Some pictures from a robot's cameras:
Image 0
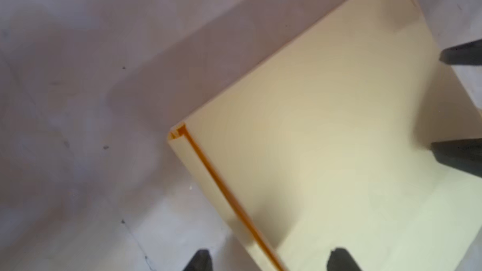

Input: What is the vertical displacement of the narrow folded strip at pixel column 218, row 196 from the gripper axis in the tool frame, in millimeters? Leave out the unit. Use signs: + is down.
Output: -9
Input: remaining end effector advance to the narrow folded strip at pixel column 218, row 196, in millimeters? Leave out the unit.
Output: 22
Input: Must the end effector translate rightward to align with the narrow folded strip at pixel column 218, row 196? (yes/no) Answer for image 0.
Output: no
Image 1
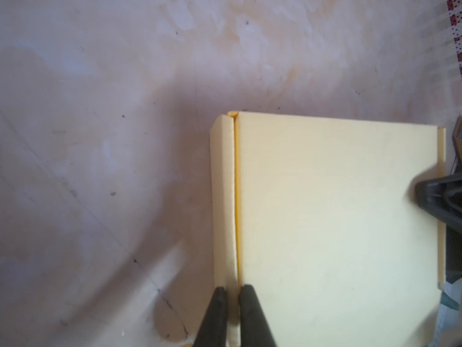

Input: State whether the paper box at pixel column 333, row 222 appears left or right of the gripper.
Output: right
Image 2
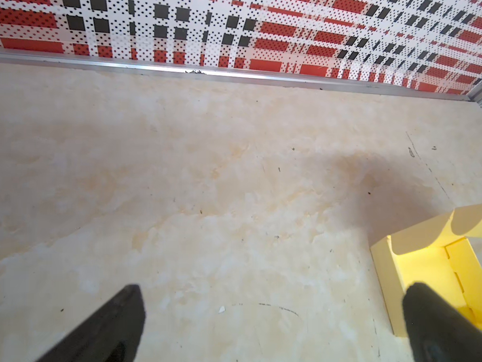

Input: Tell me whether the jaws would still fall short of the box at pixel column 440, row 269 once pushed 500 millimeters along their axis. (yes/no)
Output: no
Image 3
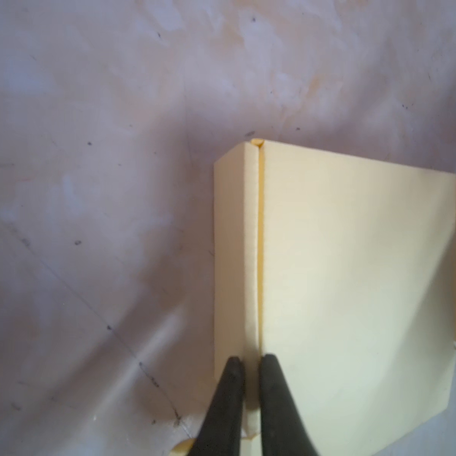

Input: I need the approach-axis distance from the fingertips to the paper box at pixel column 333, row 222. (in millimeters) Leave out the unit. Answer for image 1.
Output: 32
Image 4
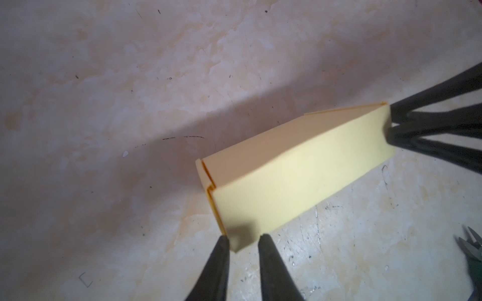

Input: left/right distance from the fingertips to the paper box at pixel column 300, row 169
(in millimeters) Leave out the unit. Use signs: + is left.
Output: -37
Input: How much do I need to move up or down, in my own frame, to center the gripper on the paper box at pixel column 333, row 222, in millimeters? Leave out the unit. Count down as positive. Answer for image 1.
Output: -16
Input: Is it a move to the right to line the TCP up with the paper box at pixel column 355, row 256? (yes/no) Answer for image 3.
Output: yes
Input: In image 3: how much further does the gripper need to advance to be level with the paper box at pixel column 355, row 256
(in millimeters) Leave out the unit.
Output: 37
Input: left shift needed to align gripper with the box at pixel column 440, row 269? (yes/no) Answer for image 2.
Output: no
